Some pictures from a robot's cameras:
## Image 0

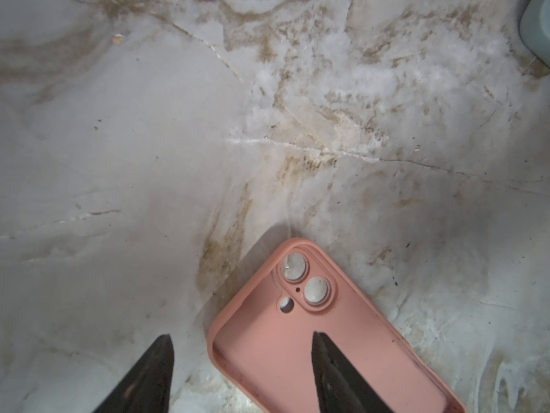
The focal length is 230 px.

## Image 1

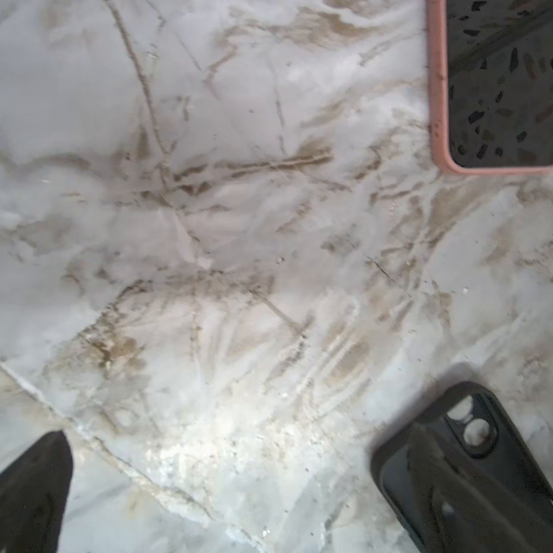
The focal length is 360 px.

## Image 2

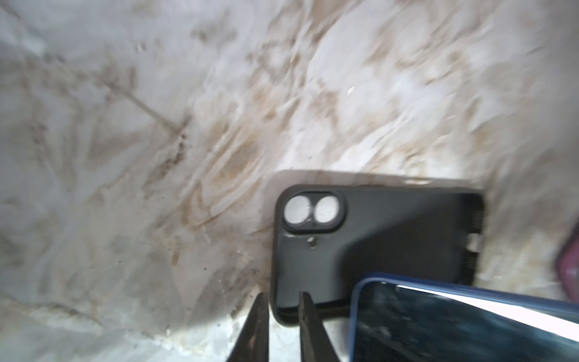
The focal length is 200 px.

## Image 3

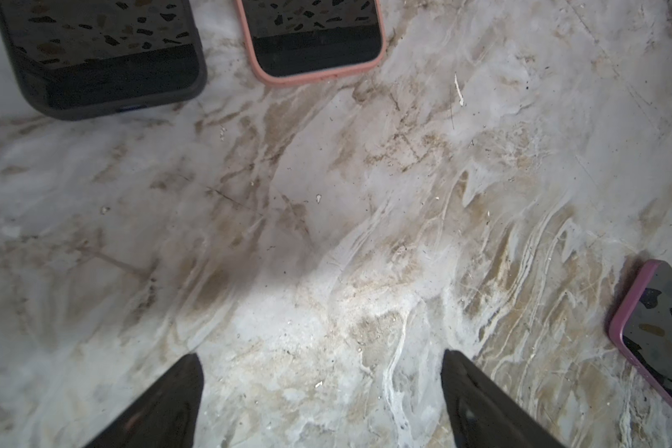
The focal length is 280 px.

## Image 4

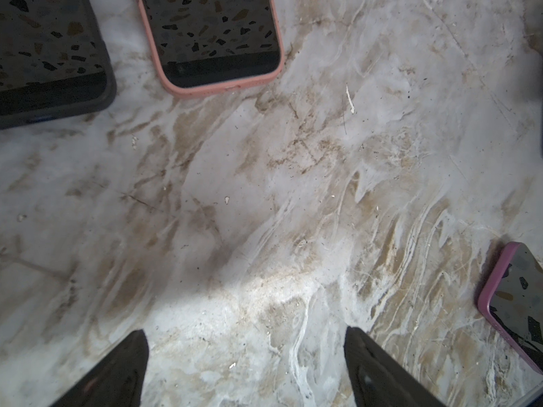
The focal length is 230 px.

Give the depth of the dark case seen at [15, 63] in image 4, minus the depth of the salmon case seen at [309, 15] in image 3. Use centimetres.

-3.8 cm.

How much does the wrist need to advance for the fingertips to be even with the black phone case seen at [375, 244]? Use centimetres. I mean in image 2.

4.0 cm.

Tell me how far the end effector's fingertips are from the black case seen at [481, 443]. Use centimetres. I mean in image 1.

17.6 cm.

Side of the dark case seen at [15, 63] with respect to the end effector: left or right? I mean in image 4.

Left.

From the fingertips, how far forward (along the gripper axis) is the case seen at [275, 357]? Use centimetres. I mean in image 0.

1.9 cm.

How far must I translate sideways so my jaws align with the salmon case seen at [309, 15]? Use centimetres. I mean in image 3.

Left by 0.5 cm.

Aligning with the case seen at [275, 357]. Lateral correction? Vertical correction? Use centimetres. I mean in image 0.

Right by 1.8 cm, then down by 3.2 cm.

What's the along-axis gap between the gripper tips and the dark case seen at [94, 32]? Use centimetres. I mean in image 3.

8.2 cm.

